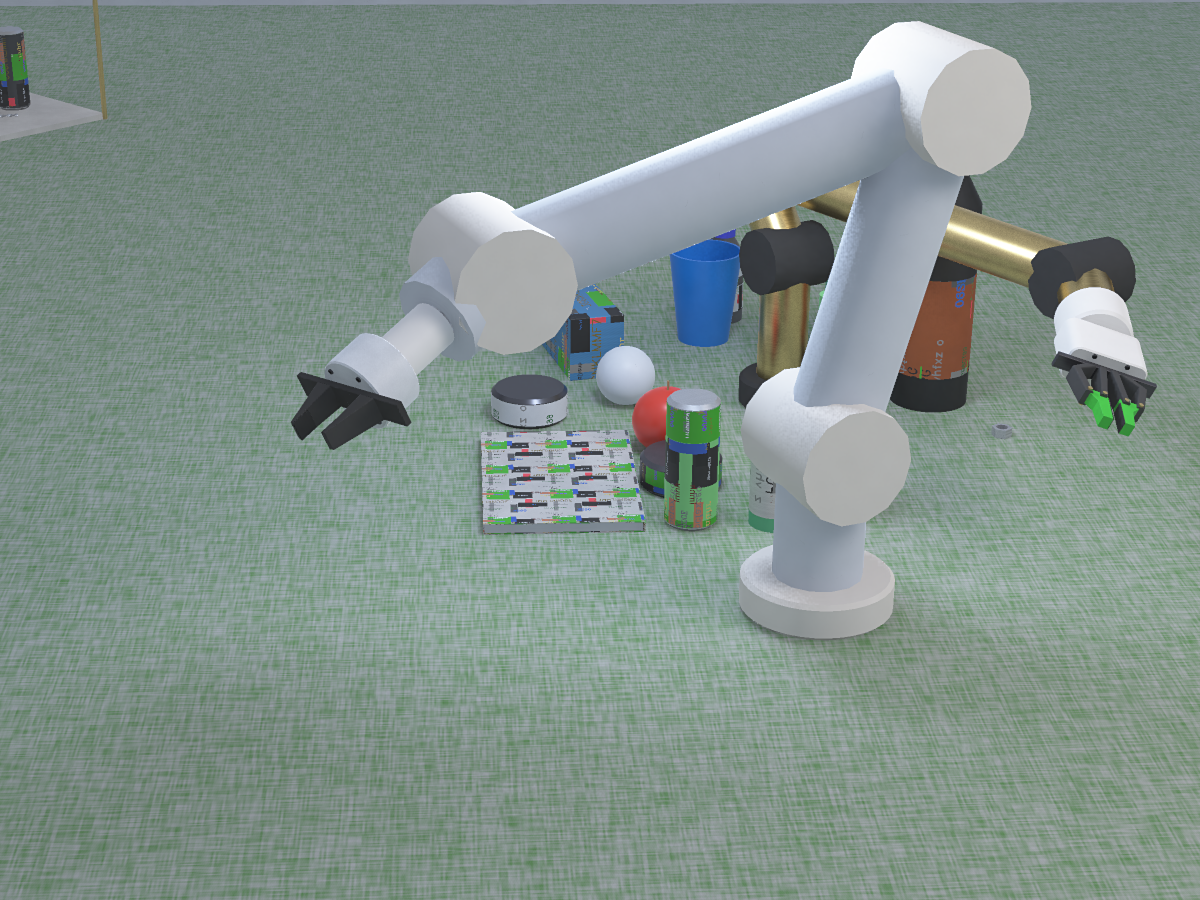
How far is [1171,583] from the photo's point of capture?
1.97 metres

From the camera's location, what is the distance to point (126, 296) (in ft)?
8.85

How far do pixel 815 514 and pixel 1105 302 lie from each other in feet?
1.32

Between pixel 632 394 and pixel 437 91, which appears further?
pixel 437 91

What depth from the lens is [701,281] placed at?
250.2 cm

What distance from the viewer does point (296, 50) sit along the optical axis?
158.84 inches

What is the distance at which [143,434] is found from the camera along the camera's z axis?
2277 mm

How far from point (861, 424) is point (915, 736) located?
271 mm

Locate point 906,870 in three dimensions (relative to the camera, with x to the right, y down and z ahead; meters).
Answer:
(0.225, 0.309, 1.535)

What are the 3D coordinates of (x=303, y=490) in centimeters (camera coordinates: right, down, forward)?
(-30.4, 4.2, 214.5)

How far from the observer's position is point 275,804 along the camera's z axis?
160.8 centimetres

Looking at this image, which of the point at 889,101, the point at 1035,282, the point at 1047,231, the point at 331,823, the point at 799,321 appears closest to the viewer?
the point at 331,823

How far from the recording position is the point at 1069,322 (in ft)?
6.53

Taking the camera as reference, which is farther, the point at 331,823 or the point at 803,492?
the point at 803,492

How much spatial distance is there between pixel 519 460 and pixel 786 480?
17.43 inches

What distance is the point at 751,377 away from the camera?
2.36m

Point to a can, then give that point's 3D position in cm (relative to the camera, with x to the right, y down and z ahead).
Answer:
(692, 459), at (9.0, 0.9, 202.9)

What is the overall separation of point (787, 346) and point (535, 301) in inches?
26.03
